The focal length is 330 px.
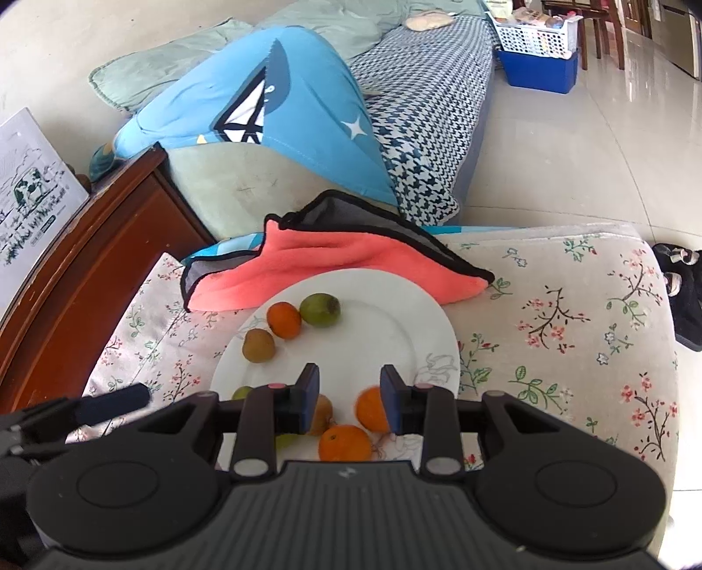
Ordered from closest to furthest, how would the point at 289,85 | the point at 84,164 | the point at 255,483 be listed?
the point at 255,483
the point at 289,85
the point at 84,164

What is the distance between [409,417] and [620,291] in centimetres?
22.2

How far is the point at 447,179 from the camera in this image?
1.507ft

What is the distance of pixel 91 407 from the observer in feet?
0.518

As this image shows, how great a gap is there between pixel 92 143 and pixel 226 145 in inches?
21.02

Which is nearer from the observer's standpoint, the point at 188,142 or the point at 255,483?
the point at 255,483

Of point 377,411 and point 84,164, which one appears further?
point 84,164

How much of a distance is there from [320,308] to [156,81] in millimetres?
707

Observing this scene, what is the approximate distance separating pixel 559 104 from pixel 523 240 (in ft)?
4.315

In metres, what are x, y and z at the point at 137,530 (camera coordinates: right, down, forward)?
(-0.033, 0.038, 0.034)

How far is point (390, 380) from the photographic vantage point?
4.43 inches

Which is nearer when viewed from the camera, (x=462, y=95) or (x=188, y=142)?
(x=188, y=142)

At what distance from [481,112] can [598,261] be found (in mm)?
851

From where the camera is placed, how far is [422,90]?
1.656 feet

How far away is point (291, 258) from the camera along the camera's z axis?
1.031ft

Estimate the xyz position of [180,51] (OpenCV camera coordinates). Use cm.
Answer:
(-44.4, -65.3, 60.2)

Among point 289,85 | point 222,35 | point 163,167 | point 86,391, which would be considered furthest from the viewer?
point 222,35

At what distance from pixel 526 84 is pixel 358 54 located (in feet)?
2.881

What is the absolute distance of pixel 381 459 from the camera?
18.1 cm

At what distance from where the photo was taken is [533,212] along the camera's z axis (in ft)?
2.346

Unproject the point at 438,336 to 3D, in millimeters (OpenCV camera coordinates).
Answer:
(63, 28, 220)

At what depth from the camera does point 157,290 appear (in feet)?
1.304

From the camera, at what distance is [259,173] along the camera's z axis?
35.7cm
